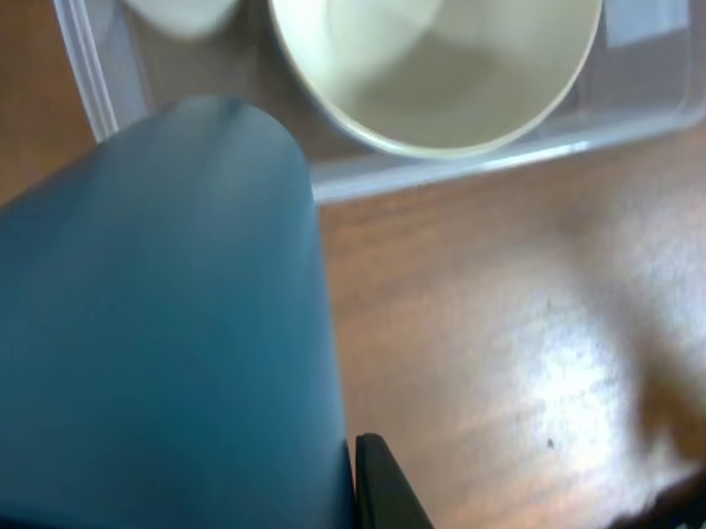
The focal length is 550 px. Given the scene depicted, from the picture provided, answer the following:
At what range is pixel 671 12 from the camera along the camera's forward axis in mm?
387

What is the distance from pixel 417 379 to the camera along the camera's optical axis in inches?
15.70

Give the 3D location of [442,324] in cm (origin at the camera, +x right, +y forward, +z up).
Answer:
(6.4, 39.5, -4.3)

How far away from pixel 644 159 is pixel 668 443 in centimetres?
23.9

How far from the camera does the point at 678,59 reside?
0.394 m

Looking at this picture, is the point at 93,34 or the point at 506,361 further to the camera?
the point at 506,361

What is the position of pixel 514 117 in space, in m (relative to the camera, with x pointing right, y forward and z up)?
(0.089, 0.301, 0.081)

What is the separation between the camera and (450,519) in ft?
1.397

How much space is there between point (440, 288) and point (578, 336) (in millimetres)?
121

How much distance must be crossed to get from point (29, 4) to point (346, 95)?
18.8 centimetres

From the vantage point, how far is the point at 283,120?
0.347m

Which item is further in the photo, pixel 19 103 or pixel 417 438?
pixel 417 438

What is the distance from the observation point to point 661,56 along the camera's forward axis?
39.1cm

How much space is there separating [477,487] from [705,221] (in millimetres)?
272

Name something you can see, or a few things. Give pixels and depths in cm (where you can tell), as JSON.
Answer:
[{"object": "blue cup", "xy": [100, 336]}, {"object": "container", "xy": [663, 90], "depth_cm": 39.6}]

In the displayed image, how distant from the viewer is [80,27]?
0.308 metres

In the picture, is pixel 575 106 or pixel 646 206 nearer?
pixel 575 106

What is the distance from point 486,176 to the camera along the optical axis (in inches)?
15.03
